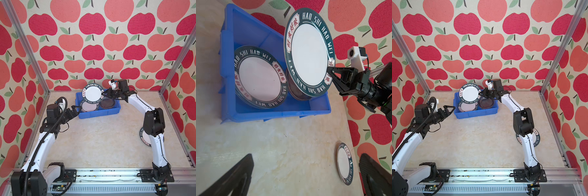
Operator: I need to center on the blue plastic bin at [271, 113]. Shift left or right?
A: right
B: left
Robot: B: left
Operator: if the hand moves 30 centimeters straight ahead, does it still fall short of the blue plastic bin at [271, 113]
A: No
B: Yes
Robot: A: No
